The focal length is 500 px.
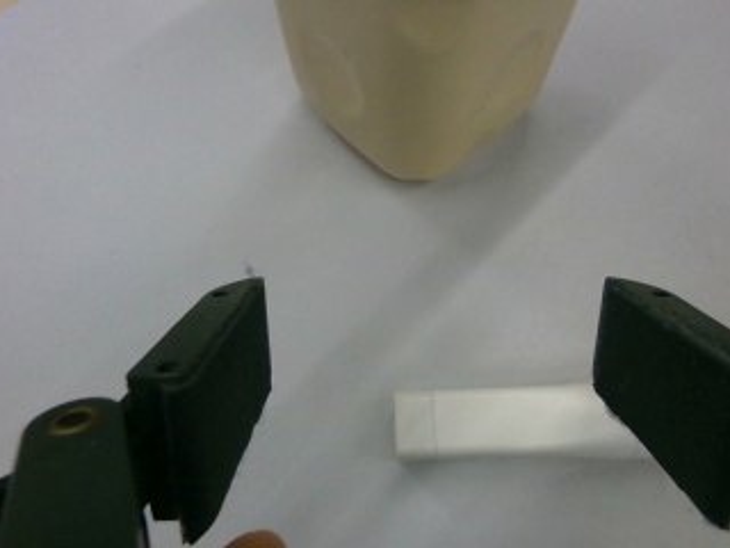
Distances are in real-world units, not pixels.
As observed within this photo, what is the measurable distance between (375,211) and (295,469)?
99mm

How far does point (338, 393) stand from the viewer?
6.71 inches

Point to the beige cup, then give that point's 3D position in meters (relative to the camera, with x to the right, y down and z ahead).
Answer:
(425, 78), at (0.018, -0.056, 0.142)

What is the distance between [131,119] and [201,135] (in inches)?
1.33

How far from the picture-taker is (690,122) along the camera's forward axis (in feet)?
0.683

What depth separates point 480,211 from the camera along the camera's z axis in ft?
0.643

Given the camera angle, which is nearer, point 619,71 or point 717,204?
point 717,204

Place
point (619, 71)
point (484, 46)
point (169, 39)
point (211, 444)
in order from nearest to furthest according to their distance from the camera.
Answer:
point (211, 444) → point (484, 46) → point (619, 71) → point (169, 39)

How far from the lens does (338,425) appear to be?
166mm

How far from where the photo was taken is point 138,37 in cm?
24.3

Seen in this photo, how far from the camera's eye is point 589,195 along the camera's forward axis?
19.6 cm

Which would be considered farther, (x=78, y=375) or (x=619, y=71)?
(x=619, y=71)

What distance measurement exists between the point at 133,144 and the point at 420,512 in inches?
7.33

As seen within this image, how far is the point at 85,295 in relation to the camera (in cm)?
19.0

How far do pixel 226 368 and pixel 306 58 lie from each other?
13.4 cm

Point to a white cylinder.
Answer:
(514, 423)

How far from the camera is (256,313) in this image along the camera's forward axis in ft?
0.320

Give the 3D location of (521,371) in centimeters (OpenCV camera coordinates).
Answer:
(5.5, 3.4, 17.0)

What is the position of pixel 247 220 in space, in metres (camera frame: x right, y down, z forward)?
(-0.046, -0.021, 0.200)
